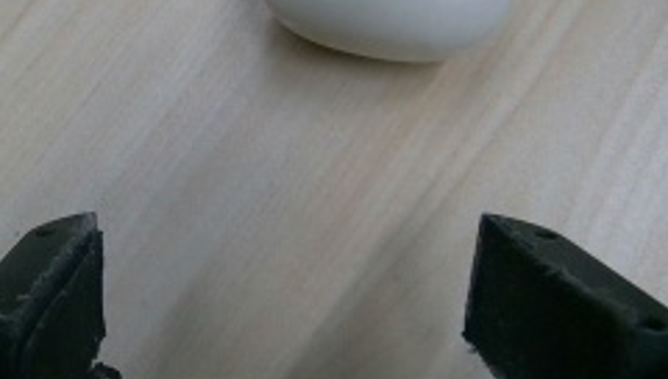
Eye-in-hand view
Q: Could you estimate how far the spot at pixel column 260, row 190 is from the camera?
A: 0.135 m
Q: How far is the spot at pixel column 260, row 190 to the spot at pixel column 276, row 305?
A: 0.026 m
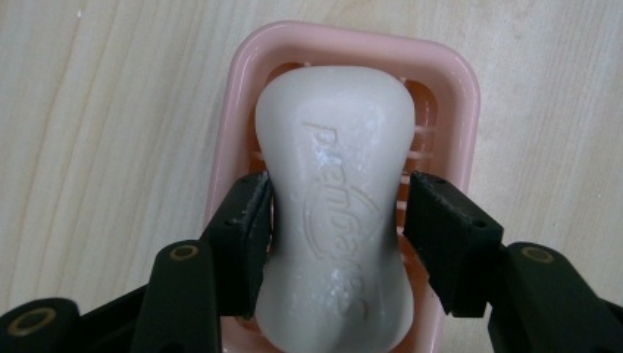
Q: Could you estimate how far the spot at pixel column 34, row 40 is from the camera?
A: 0.143 m
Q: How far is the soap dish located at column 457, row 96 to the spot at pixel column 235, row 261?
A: 0.087 m
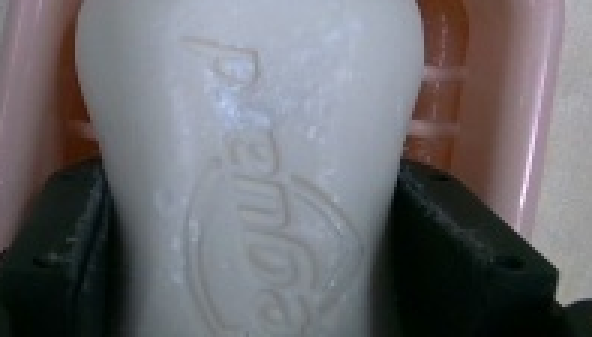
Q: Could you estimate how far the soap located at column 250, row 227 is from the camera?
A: 0.074 m
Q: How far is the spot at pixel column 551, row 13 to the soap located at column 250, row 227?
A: 0.063 m
